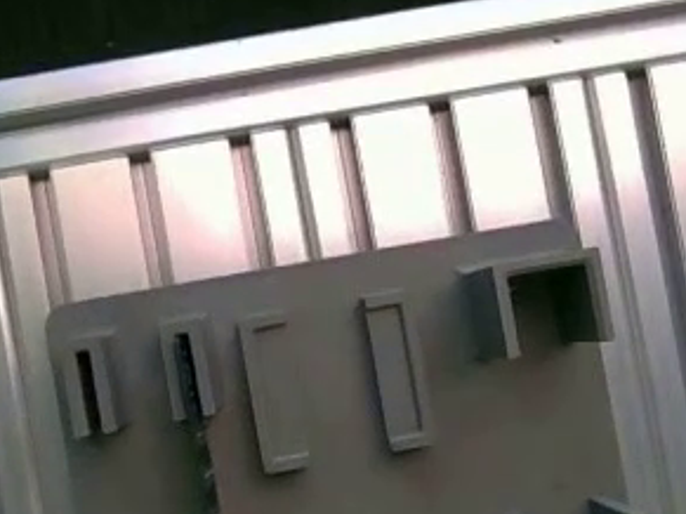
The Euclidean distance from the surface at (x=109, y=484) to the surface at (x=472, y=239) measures 167 millimeters.
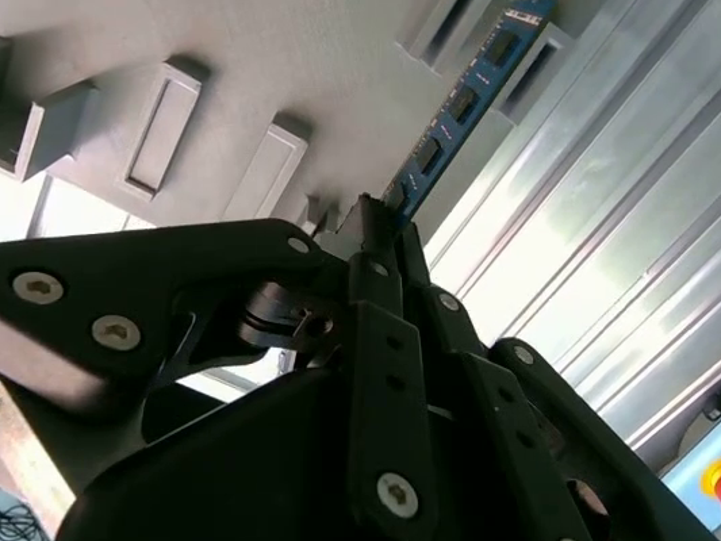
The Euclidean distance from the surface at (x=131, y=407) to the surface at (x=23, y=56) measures 201 millimeters.
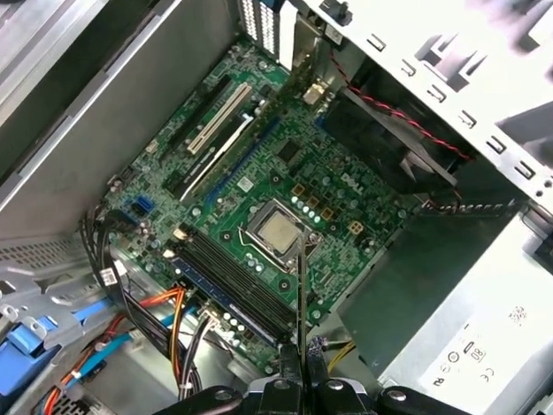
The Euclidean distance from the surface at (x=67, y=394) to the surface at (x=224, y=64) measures 370 millimeters.
